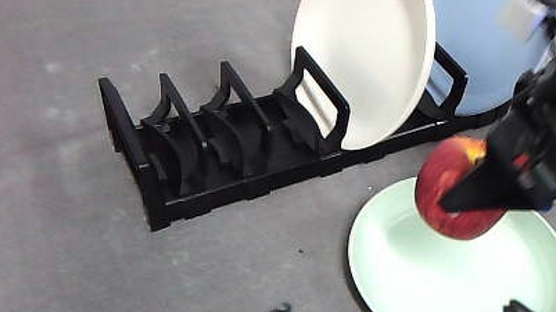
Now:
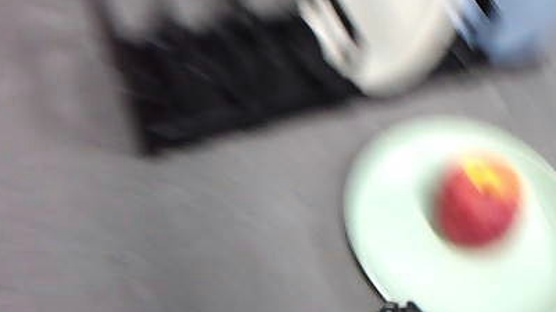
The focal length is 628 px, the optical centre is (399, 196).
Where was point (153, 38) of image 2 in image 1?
[160, 122]
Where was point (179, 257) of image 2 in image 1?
out of view
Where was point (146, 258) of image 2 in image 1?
out of view
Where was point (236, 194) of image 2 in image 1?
[240, 254]
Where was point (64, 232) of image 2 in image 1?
[81, 300]
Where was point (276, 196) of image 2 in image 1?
[278, 252]
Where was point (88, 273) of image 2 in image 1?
out of view
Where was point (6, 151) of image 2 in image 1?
[20, 232]
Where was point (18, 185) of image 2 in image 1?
[34, 261]
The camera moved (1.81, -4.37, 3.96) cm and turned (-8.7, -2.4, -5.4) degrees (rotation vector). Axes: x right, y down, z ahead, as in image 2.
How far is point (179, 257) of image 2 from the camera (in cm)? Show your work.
In image 1: out of view, so can't triangulate
Estimated depth ≈ 47.7 cm
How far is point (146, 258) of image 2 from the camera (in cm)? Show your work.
In image 1: out of view, so can't triangulate
Estimated depth ≈ 47.1 cm
